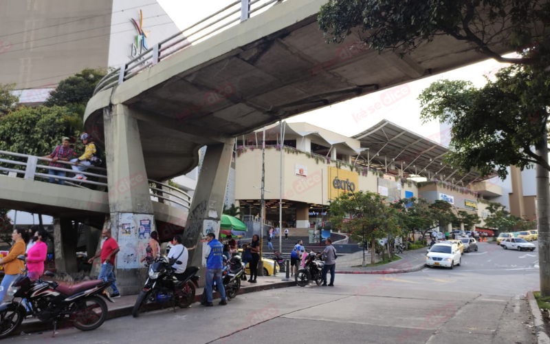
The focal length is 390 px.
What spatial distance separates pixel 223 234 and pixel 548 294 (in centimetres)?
1271

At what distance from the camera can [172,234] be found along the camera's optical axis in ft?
57.0

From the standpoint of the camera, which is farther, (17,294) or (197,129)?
(197,129)

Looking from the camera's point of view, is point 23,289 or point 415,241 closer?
point 23,289

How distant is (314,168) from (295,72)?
4126cm

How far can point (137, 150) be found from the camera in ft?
38.9

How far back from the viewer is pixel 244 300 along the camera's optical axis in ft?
33.8

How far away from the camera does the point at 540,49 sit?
248 inches

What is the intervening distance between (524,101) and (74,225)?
17125mm

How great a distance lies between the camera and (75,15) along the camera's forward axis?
1446 inches

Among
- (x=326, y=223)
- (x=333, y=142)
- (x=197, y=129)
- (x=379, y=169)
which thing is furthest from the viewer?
(x=379, y=169)

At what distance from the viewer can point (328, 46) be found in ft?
27.8

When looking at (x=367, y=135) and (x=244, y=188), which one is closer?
(x=244, y=188)

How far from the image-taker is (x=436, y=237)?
49.6 metres

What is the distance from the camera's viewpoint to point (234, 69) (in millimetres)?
9742

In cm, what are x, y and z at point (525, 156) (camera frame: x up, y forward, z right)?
(36, 915, 583)

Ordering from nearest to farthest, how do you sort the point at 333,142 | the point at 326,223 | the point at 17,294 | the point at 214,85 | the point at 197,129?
the point at 17,294 → the point at 214,85 → the point at 197,129 → the point at 326,223 → the point at 333,142

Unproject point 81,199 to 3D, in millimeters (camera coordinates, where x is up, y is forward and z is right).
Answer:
(-837, 11820, -5817)

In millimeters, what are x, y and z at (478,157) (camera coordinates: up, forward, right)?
(321, 8953, 4641)

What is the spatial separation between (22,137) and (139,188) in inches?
404

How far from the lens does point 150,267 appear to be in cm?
824

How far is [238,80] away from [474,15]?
5.78 metres

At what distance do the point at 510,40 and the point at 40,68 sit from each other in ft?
133
